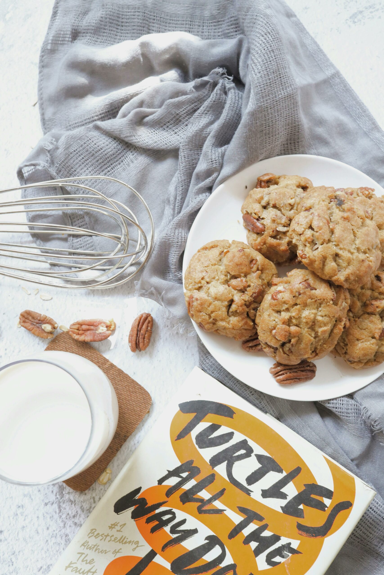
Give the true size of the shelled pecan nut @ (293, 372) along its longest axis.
0.031 m
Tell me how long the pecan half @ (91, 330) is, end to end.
0.035 m
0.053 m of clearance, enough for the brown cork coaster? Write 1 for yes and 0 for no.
0
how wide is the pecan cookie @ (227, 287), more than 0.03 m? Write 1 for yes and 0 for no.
1
